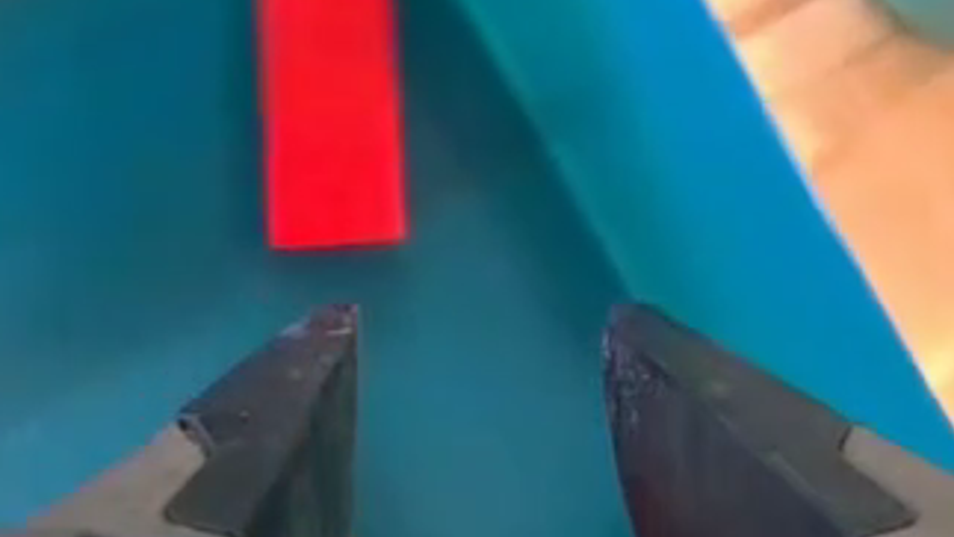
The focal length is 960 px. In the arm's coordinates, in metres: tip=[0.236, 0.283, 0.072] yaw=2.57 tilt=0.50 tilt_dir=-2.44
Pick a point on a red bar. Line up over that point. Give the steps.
Red bar: at (332, 42)
Spot straight below the gripper: (397, 331)
Offset right in the picture ≈ -0.015 m
Offset up in the picture ≈ 0.053 m
Picture right, in the arm's axes = (cos(yaw), sin(yaw)) = (cos(2.57), sin(2.57)) = (-0.841, 0.541)
Picture up, in the arm's axes = (-sin(yaw), cos(yaw)) = (-0.541, -0.841)
Move = offset right · picture right + offset up · picture up = -0.015 · (-0.841, 0.541) + 0.053 · (-0.541, -0.841) = (-0.016, -0.053) m
Target = tip + move = (0.236, 0.283) + (-0.016, -0.053) = (0.220, 0.230) m
Length of the move = √((-0.016)² + (-0.053)²) = 0.055 m
Lined up before the move (within 0.02 m)? 0.055 ≥ 0.02, so no
